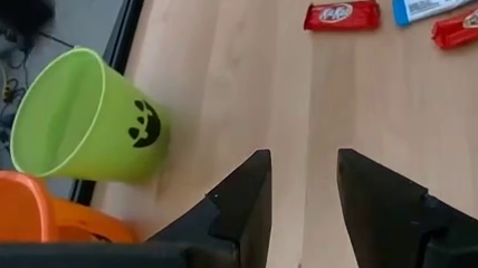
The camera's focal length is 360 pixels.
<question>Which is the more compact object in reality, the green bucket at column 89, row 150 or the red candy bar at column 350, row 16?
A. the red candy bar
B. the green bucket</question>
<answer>A</answer>
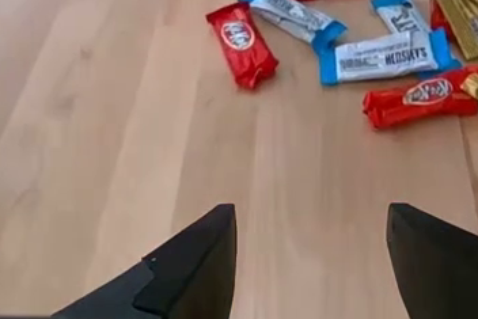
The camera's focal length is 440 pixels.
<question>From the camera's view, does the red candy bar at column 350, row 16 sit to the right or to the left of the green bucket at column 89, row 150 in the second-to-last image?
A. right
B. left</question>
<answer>A</answer>
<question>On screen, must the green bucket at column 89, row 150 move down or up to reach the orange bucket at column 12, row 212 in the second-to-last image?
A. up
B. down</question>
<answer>B</answer>
